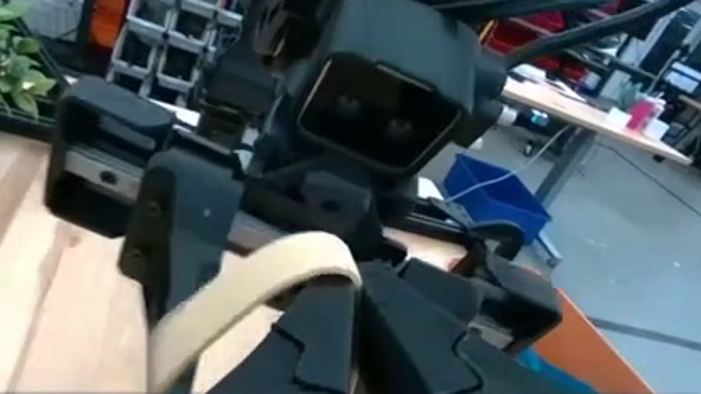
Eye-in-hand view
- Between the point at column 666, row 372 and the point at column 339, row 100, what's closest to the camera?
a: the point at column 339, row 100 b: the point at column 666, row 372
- a: the point at column 339, row 100
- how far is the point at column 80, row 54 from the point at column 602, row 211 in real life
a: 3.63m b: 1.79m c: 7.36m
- a: 3.63m
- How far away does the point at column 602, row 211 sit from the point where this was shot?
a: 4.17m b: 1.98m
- a: 4.17m
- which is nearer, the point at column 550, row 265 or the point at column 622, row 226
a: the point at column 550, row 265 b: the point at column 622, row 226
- a: the point at column 550, row 265
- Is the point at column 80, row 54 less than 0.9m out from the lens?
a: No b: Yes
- a: No
